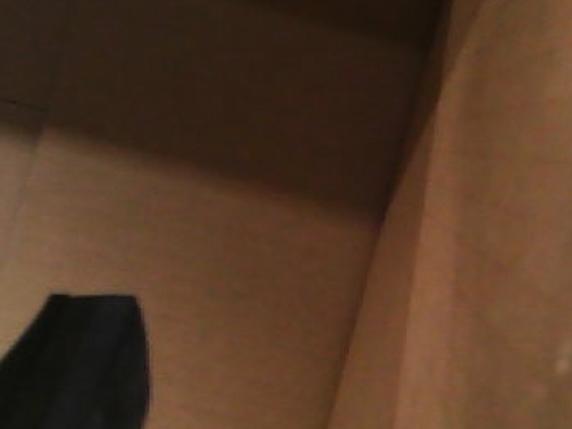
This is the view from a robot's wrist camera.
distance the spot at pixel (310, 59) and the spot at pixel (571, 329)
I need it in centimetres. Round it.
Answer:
24 cm.
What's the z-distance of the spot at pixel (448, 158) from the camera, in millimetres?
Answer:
185 mm.
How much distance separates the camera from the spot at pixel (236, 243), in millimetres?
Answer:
298 mm.
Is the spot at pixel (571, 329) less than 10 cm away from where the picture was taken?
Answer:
Yes.
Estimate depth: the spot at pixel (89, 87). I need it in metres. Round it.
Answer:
0.30 m.
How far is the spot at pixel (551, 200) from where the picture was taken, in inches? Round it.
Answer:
3 in.
